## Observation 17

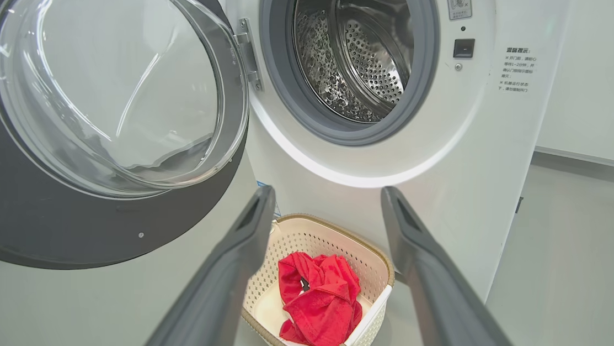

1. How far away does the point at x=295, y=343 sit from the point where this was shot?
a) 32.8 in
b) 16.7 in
b) 16.7 in
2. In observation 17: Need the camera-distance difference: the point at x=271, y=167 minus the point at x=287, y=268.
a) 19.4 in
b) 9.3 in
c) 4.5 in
c) 4.5 in
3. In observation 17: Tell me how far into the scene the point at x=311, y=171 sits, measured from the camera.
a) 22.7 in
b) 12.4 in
a) 22.7 in
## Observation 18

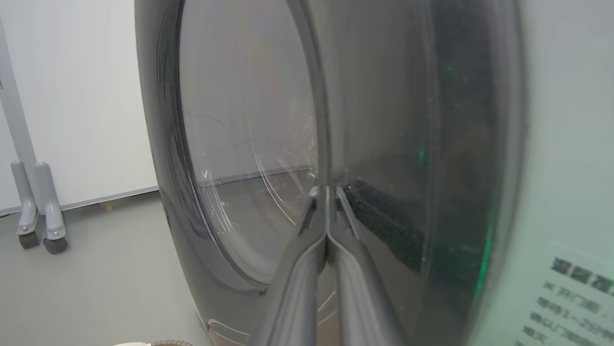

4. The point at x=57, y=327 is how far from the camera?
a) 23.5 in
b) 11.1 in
a) 23.5 in
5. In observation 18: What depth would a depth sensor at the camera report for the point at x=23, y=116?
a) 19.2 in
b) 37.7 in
b) 37.7 in
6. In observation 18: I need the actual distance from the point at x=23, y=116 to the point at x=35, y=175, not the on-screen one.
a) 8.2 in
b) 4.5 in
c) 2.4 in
a) 8.2 in
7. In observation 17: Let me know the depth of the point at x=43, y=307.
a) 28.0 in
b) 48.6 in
a) 28.0 in
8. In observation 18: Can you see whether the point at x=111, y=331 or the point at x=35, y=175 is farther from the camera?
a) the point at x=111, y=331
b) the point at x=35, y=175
b) the point at x=35, y=175
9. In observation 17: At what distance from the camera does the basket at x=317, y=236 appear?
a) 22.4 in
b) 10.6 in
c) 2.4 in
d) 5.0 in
a) 22.4 in
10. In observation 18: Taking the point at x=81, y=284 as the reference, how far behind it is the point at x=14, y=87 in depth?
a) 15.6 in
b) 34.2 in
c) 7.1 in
c) 7.1 in
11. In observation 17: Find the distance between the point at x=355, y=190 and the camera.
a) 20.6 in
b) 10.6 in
a) 20.6 in
